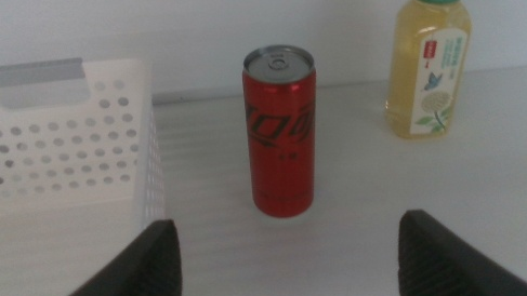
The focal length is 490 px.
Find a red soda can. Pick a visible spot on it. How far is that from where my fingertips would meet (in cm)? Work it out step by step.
Where the fingertips would meet: at (293, 252), depth ~ 11.9 cm
Red soda can: at (279, 133), depth ~ 35.9 cm
Forward = object depth - fingertip depth = 35.9 - 11.9 = 24.0 cm
Right of the fingertips ~ -0.2 cm
Down from the fingertips ~ -2.5 cm
Distance = sqrt(forward**2 + right**2 + down**2) = sqrt(24.0**2 + (-0.2)**2 + (-2.5)**2) = 24.1 cm
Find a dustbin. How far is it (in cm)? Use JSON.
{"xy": [60, 136], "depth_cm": 41.0}
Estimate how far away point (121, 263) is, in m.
0.09
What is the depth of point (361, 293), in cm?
36.5
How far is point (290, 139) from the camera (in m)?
0.36
